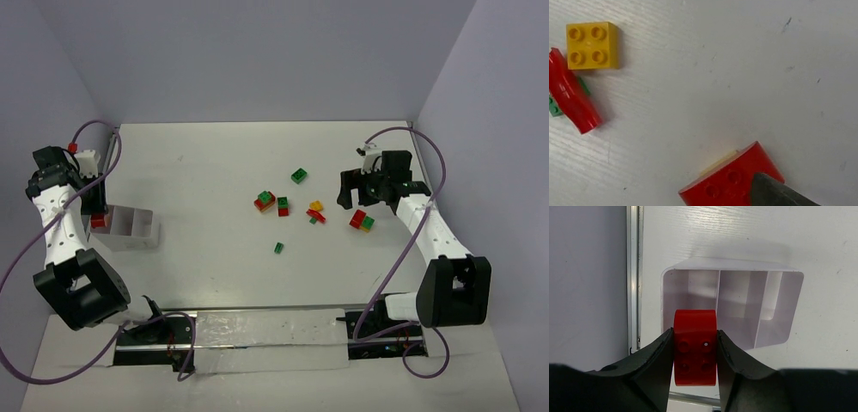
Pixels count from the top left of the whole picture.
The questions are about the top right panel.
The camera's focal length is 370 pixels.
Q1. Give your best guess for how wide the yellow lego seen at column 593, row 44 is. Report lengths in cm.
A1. 3.6 cm

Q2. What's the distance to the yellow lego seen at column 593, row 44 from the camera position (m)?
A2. 0.253 m

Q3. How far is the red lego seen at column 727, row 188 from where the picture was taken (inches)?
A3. 9.0 in

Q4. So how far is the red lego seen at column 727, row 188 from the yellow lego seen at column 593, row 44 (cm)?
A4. 13.1 cm

